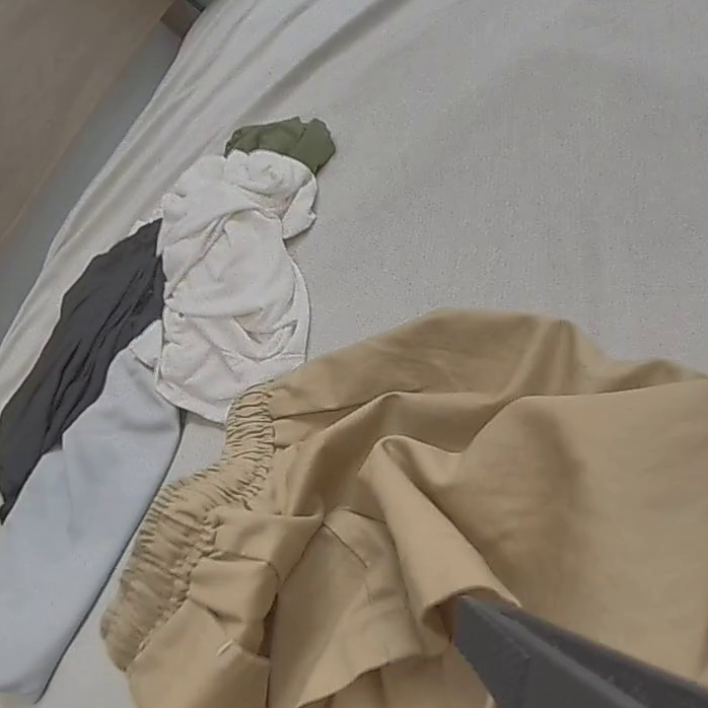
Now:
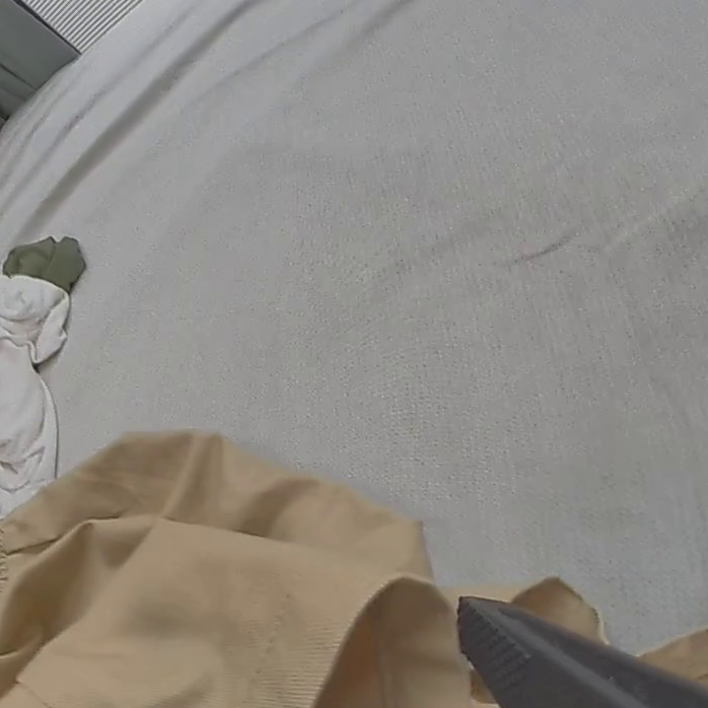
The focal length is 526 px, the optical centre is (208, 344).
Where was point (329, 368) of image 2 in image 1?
[659, 277]
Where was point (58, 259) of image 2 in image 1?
[307, 139]
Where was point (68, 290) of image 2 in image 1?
[316, 172]
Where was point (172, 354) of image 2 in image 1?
[464, 243]
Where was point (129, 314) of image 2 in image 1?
[402, 201]
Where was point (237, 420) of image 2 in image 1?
[551, 315]
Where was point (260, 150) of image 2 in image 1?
[556, 57]
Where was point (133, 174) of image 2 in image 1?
[391, 66]
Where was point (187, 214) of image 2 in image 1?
[470, 109]
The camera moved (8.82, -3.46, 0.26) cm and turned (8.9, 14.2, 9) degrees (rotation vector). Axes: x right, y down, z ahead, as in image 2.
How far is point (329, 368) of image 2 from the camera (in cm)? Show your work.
Match in image 1: (659, 277)
Lens distortion: too large to triangulate
Depth by eye ≈ 23.2 cm
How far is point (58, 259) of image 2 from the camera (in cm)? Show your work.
Match in image 1: (307, 139)
Lens distortion: too large to triangulate
Depth by eye ≈ 46.9 cm
